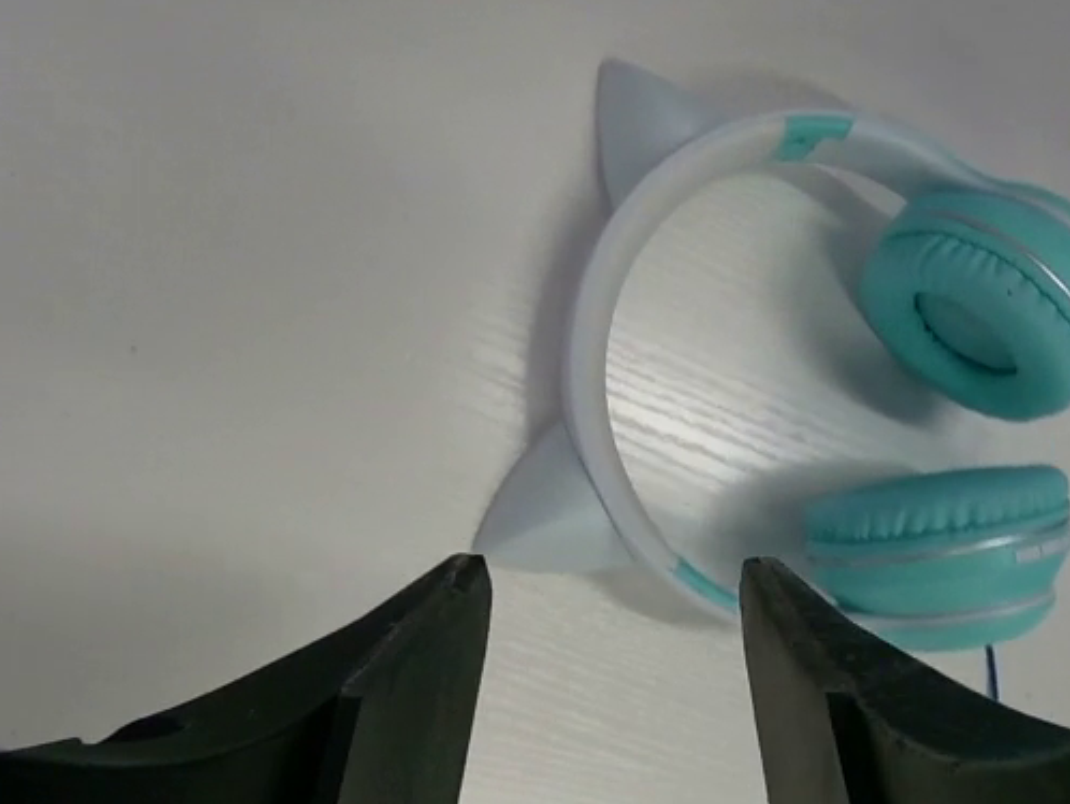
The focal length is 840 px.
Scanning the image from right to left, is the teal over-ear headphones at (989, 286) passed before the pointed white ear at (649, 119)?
Yes
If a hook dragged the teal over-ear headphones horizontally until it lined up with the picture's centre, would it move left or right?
Left
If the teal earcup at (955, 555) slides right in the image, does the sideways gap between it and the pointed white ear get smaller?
No
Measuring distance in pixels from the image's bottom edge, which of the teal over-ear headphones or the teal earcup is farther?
The teal over-ear headphones
